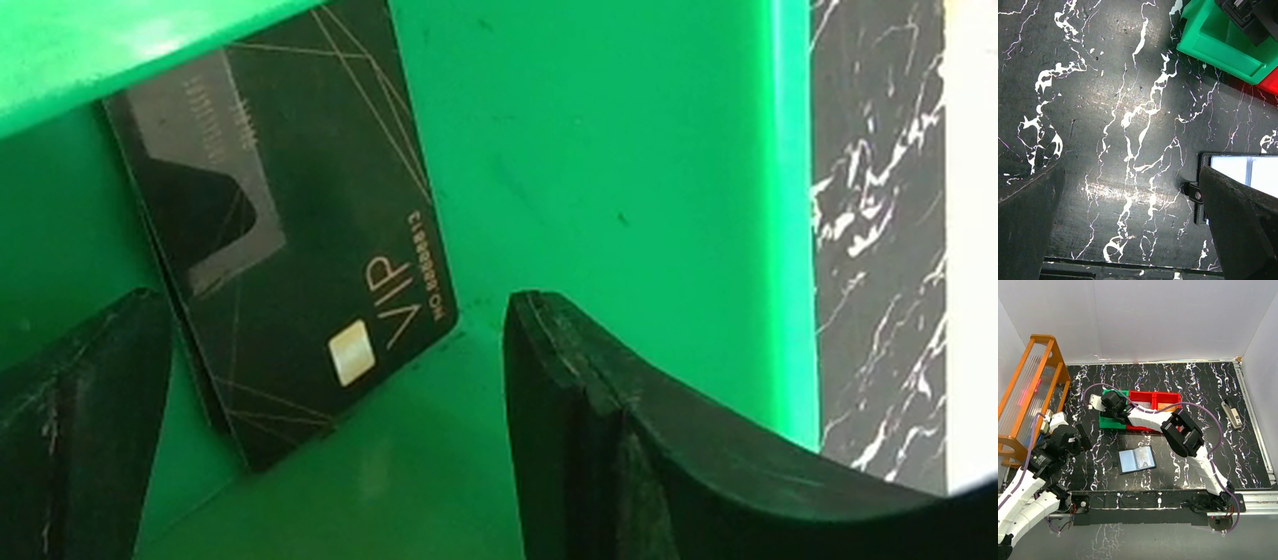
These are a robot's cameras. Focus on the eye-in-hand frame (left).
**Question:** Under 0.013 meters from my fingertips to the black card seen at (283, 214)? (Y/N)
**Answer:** N

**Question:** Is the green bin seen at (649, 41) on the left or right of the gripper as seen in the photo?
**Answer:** Right

